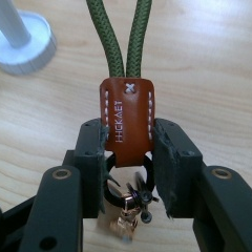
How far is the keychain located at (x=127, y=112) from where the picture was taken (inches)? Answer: Roughly 3.4 in.
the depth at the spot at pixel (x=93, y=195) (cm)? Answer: I'd say 7.5 cm.
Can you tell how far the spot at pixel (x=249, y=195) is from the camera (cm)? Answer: Close to 6.3 cm.
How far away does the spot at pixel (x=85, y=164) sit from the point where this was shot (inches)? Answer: 2.9 in or so.
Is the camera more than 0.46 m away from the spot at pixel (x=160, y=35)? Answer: no
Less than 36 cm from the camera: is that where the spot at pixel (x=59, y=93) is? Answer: yes
